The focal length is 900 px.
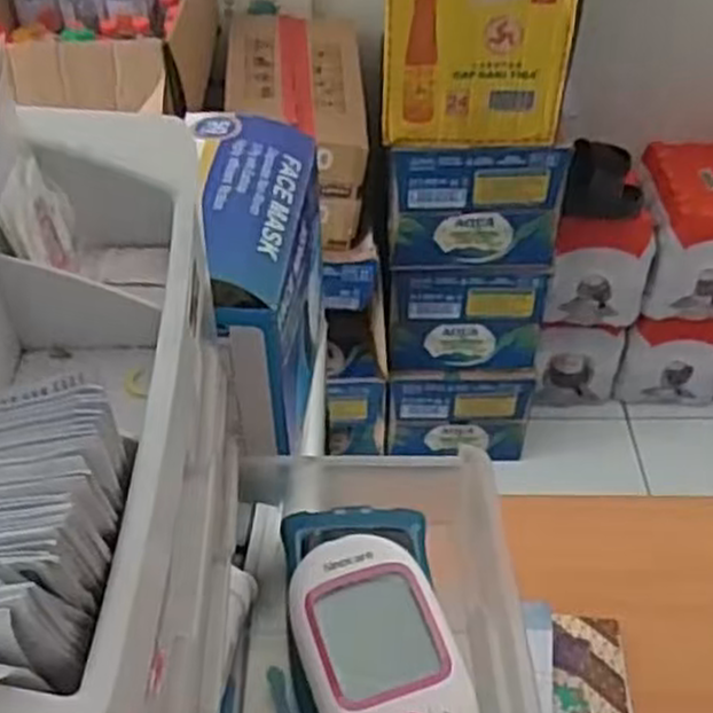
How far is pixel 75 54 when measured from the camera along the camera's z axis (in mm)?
1277

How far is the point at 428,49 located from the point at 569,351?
2.399 ft

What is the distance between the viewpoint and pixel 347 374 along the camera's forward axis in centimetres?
163.0

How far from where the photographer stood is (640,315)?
1.736 meters

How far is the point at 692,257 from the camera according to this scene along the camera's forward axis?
1.661 metres

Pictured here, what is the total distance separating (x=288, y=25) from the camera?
5.242ft

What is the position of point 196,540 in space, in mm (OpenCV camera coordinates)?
(-51, 58, 282)

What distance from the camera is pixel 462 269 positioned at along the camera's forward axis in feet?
4.922

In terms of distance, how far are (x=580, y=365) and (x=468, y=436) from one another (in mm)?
290

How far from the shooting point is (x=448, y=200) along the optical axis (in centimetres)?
142.3

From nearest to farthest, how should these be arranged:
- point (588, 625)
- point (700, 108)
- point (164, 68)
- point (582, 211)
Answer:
point (588, 625) → point (164, 68) → point (582, 211) → point (700, 108)

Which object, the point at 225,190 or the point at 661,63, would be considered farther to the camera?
the point at 661,63

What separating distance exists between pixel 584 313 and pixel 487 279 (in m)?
0.284

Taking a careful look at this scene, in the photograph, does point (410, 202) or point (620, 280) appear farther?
point (620, 280)

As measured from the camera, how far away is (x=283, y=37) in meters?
1.566

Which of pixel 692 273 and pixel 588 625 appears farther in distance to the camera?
pixel 692 273

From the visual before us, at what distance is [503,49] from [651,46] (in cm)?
122.0

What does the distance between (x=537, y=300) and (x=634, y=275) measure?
23.0cm

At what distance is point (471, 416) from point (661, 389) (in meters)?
0.443

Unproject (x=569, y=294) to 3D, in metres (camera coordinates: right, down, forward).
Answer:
(0.391, -0.114, 1.670)

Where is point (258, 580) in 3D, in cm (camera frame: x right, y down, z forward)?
(-4.2, 9.6, 37.8)

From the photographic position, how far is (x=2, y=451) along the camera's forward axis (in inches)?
7.11

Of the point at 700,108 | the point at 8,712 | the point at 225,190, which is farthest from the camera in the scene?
the point at 700,108
